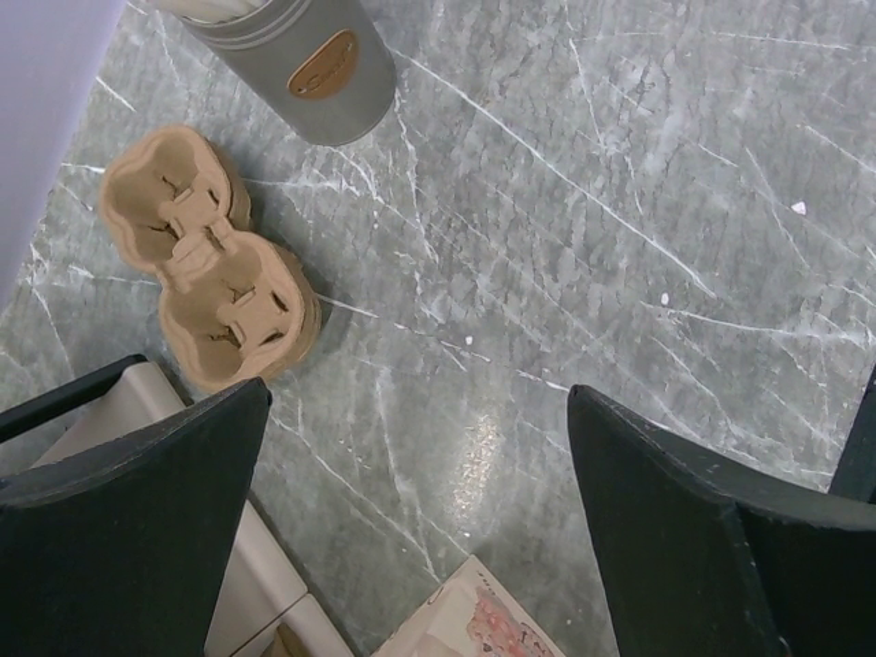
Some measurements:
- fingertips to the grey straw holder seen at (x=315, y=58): 29 centimetres.
